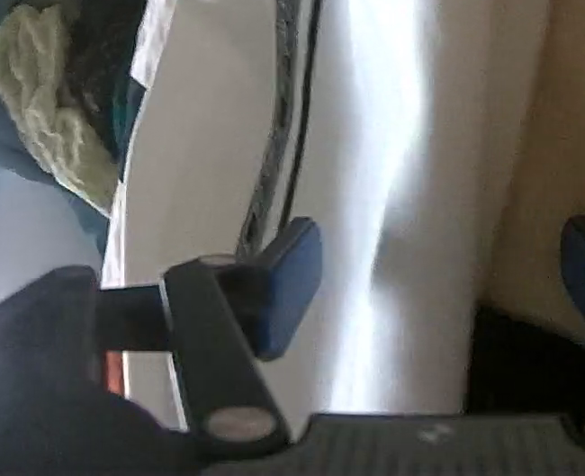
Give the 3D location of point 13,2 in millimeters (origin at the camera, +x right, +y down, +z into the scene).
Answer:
(-636, -471, 1334)

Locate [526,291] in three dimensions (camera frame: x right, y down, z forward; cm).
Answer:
(5.6, 1.4, 15.7)

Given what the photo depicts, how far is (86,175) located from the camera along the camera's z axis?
1.242 meters

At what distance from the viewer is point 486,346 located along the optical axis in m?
0.166

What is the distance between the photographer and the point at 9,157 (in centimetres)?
148.0

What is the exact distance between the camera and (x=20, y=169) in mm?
1488

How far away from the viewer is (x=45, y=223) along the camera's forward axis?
64.82 inches

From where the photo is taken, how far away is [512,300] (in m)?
0.161

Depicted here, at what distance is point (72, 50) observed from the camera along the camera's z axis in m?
1.216

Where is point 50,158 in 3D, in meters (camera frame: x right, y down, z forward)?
(-0.499, -0.137, 1.316)

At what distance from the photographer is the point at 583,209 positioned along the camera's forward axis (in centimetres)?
14.2

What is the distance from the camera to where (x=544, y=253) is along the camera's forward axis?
0.152m
